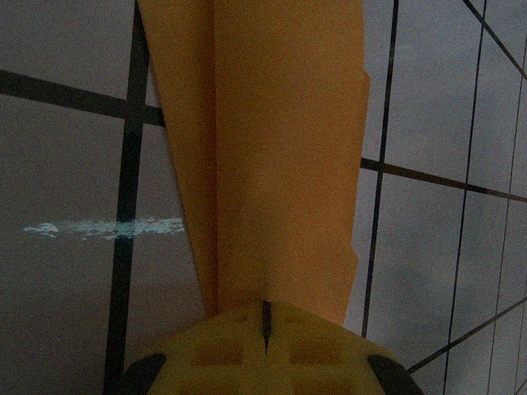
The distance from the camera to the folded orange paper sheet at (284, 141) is 87 mm.
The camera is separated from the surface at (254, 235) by 86 mm.
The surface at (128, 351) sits 72 mm from the camera.
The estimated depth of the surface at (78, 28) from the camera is 61 mm.
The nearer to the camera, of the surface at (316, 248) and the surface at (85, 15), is the surface at (85, 15).
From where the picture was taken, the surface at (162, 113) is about 73 mm away.
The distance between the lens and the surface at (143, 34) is 69 mm.
